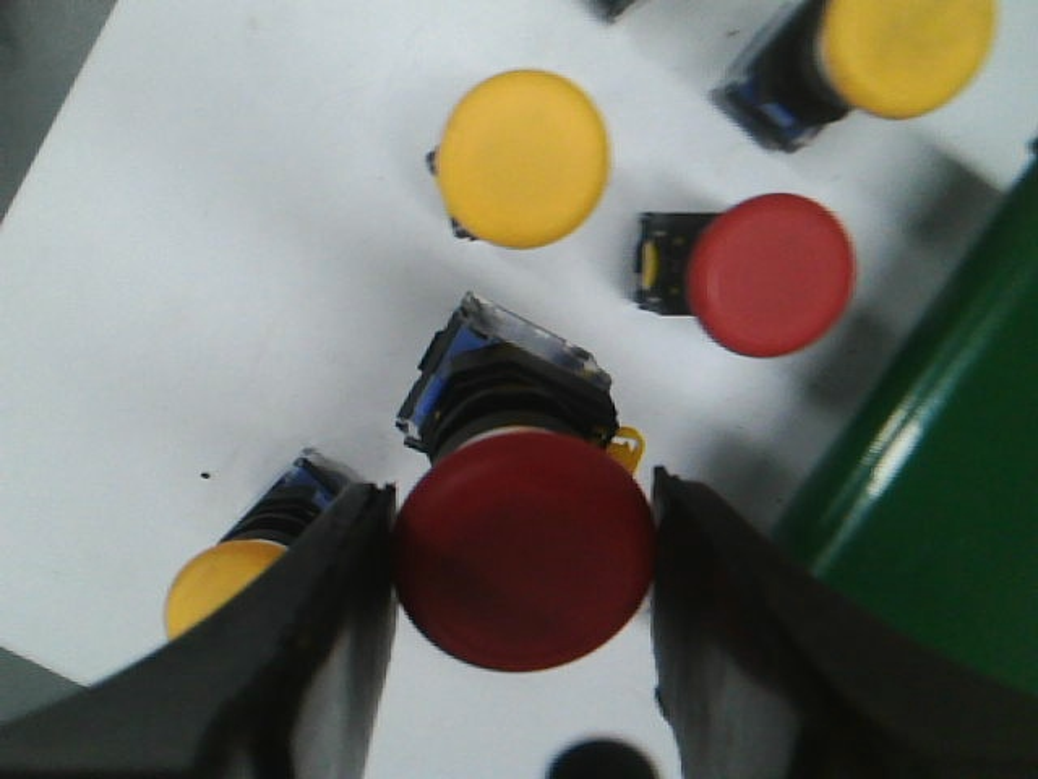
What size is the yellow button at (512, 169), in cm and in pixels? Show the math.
Actual span ≈ 3.9 cm
Opposite edges: (459, 223), (587, 95)
Span in pixels = √((587 - 459)² + (223 - 95)²) = 181 px
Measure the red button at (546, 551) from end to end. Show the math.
Actual span ≈ 3.8 cm
Opposite edges: (394, 551), (654, 551)
Span in pixels = 654 - 394 = 260 px
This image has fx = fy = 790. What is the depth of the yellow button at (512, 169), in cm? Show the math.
Distance = focal length × actual span / span in pixels = 790 × 3.9 / 181 = 17.0 cm
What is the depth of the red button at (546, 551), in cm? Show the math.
Distance = focal length × actual span / span in pixels = 790 × 3.8 / 260 = 11.5 cm
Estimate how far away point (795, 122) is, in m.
0.22
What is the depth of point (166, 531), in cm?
26.2
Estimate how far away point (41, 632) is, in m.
0.27
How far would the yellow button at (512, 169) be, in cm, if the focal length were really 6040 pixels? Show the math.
Distance = focal length × actual span / span in pixels = 6040 × 3.9 / 181 = 130.1 cm
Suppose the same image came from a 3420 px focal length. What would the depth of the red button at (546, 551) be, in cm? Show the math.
Distance = focal length × actual span / span in pixels = 3420 × 3.8 / 260 = 50.0 cm
